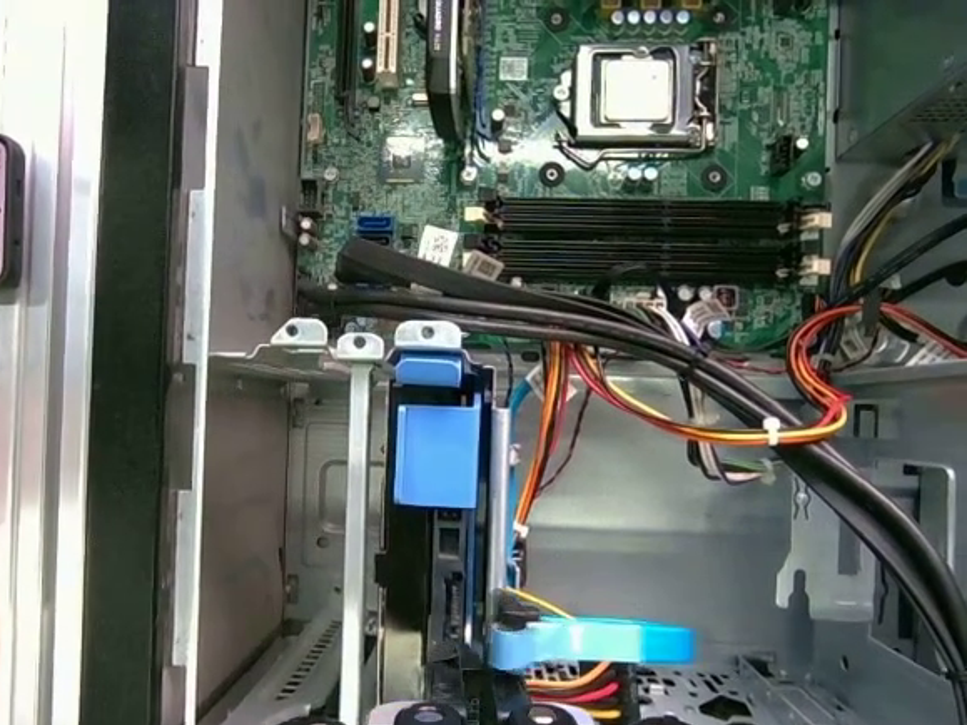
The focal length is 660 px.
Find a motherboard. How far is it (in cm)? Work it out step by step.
Pixel: (620, 149)
Edge pixels: (303, 170), (826, 174)
Span in the image = sqrt((826 - 303)^2 + (174 - 170)^2) = 523 px
Real span: about 24.3 cm
Depth = focal length * real span / span in the image = 660 * 24.3 / 523 = 30.7 cm
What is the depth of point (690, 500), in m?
0.317
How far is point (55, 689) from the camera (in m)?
0.344
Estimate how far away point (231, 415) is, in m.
0.249
